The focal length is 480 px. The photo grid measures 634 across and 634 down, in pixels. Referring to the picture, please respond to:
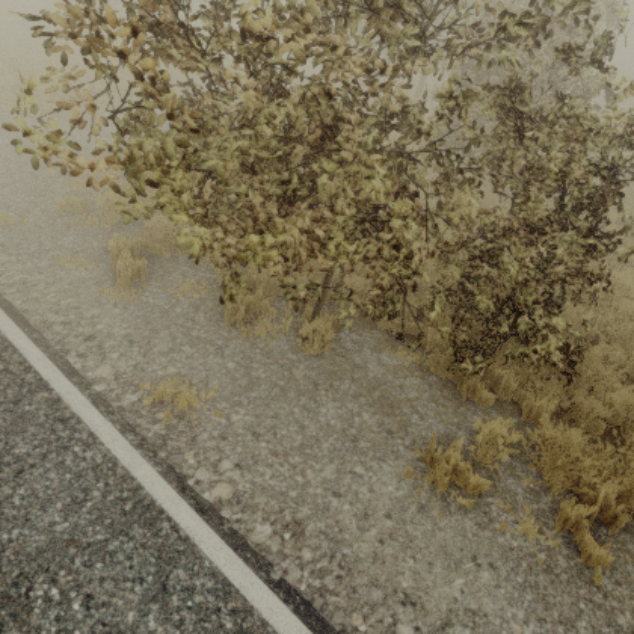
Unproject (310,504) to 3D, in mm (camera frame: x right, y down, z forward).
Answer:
(-59, 1661, 4417)

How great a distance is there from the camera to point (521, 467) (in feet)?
16.7

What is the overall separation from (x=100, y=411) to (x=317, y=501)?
7.36 feet

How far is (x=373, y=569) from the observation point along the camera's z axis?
403cm

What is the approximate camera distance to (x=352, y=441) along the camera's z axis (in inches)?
199

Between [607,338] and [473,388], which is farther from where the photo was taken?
[607,338]

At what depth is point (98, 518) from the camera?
3.86 metres

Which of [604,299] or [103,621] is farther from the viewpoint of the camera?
[604,299]

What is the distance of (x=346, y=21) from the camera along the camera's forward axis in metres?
3.51

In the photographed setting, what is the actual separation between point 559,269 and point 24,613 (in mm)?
5276

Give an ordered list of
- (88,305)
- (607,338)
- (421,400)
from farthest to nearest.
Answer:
(607,338) → (88,305) → (421,400)

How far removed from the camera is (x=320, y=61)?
11.8 feet

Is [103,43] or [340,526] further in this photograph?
[340,526]

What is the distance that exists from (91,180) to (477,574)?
430cm

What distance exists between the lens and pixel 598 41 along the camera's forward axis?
15.6 feet

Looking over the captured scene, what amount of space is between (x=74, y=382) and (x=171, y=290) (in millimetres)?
2077

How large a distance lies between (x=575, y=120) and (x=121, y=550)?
5.51 m

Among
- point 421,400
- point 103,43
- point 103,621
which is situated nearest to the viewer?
point 103,43

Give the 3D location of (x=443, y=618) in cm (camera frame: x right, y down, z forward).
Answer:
(96, 228, 381)

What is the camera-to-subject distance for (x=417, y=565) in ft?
13.5

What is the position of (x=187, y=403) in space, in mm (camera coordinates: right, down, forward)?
(-1336, 884, 5085)

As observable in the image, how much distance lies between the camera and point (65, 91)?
332 cm

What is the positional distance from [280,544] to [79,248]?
17.8ft
